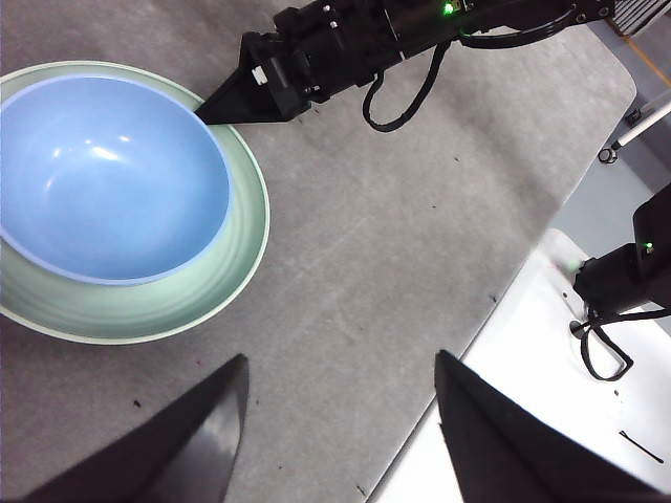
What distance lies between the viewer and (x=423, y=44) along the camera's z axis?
0.323 meters

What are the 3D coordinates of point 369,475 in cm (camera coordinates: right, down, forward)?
(1.8, 15.7, 33.6)

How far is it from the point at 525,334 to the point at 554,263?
106 mm

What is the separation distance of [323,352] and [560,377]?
0.243 metres

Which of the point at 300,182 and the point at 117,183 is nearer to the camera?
the point at 117,183

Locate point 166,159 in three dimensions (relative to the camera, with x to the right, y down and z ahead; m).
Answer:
(-0.124, -0.065, 0.334)

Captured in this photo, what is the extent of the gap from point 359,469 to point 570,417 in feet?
0.732

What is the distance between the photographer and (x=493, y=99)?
61.0 centimetres

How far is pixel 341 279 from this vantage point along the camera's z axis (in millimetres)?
393

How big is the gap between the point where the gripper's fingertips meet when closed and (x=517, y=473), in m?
0.054

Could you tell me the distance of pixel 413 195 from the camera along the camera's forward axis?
47.2 centimetres

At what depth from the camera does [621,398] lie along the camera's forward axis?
1.568ft

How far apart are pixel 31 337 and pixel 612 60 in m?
0.930

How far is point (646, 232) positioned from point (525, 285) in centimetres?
11.6

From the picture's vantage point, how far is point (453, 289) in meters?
0.443

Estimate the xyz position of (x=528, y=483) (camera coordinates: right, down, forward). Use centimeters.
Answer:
(2.8, 3.5, 7.2)

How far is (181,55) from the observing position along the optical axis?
41.6 centimetres

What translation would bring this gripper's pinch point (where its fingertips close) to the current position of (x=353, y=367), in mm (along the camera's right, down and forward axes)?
(7, 59, 242)

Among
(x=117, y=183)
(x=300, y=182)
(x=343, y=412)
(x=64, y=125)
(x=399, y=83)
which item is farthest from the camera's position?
(x=399, y=83)

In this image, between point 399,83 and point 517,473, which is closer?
point 517,473

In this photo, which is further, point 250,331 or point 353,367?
point 353,367

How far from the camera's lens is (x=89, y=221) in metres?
0.307

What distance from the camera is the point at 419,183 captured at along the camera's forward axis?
0.483 metres

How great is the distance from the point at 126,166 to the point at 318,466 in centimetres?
24.2

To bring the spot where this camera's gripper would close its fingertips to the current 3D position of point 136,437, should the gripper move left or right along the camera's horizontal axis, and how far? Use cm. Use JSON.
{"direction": "left", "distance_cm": 3.7}

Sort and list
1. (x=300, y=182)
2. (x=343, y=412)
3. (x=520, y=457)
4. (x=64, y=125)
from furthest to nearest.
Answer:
(x=300, y=182), (x=343, y=412), (x=64, y=125), (x=520, y=457)

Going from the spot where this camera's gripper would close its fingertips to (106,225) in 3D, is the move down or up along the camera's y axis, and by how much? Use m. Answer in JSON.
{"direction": "up", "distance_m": 0.047}
